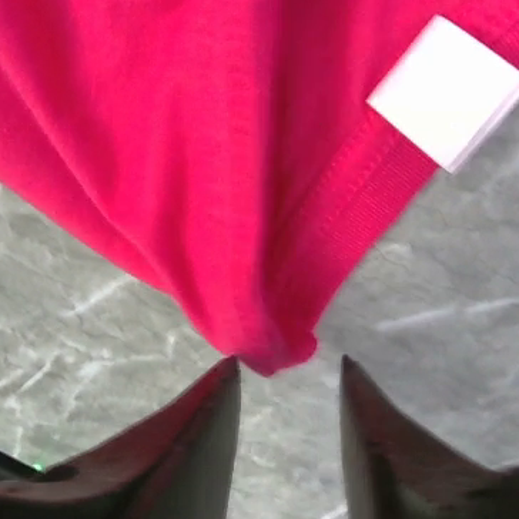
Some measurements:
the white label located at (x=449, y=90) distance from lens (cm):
12.9
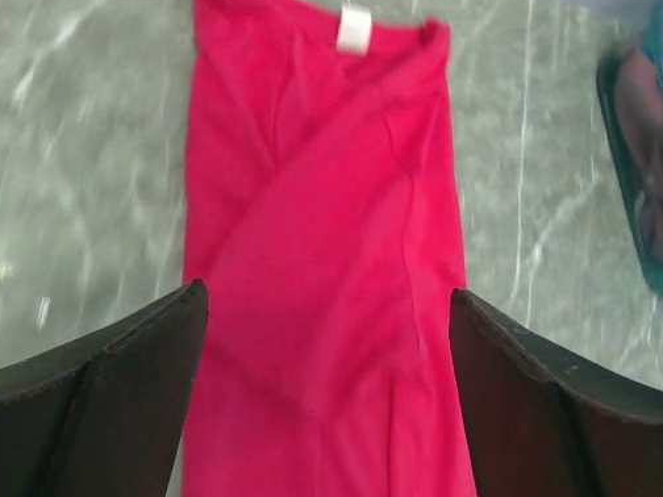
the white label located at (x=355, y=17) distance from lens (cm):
37.0
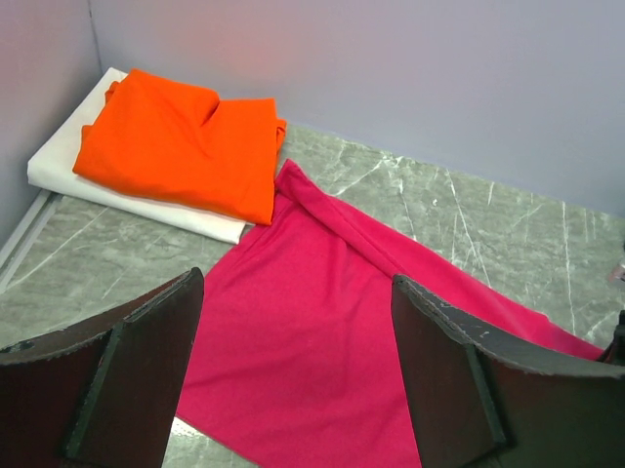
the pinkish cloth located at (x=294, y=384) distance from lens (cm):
39.9
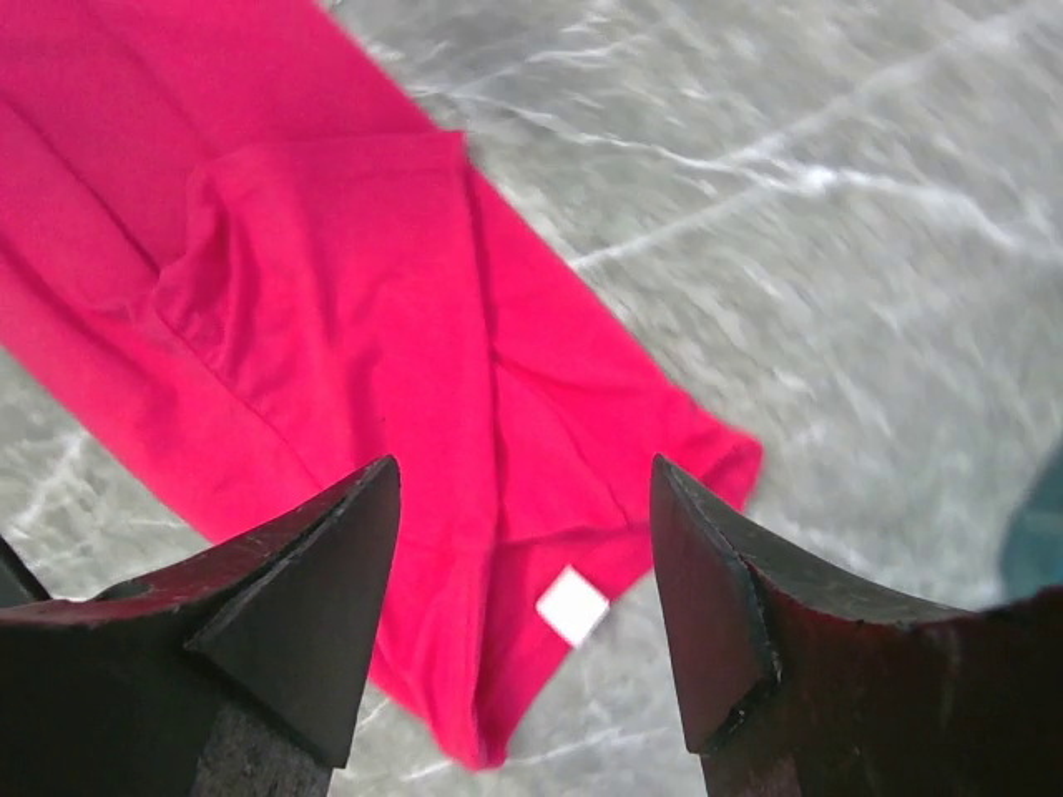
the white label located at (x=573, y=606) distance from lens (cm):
30.8
